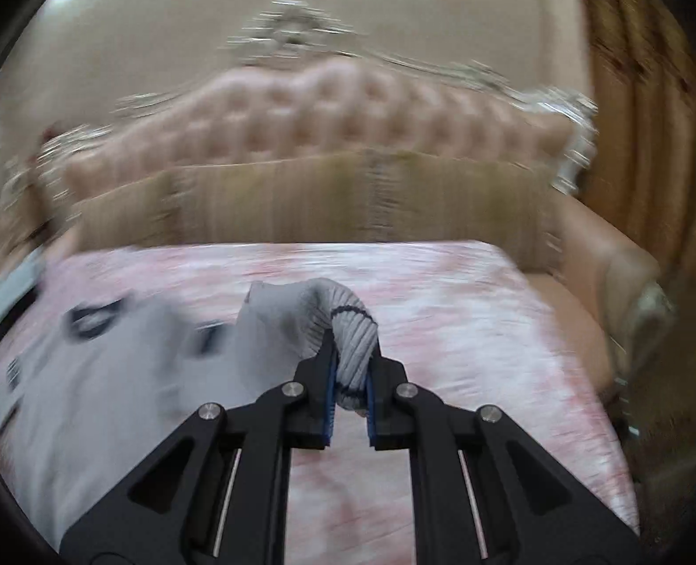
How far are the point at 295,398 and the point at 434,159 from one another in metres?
0.69

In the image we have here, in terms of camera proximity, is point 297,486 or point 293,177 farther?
point 293,177

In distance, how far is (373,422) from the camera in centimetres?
7.3

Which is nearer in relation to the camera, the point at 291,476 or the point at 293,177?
the point at 291,476

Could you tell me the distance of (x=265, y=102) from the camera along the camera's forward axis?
0.63 m

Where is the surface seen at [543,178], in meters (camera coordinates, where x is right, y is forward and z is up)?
(0.585, 0.612, 0.304)

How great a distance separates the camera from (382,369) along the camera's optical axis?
96mm

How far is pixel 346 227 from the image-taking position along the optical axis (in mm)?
627

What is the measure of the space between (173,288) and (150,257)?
0.427 ft

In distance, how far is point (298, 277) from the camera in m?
0.36

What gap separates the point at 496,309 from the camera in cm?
30.6

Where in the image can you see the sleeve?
(286, 321)

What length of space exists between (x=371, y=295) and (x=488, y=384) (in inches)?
6.78

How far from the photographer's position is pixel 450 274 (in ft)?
1.18

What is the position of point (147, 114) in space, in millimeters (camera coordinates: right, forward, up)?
(-778, 677, 630)

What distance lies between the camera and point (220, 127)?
642 millimetres

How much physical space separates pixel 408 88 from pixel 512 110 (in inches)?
15.38

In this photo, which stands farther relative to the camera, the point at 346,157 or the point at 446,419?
the point at 346,157
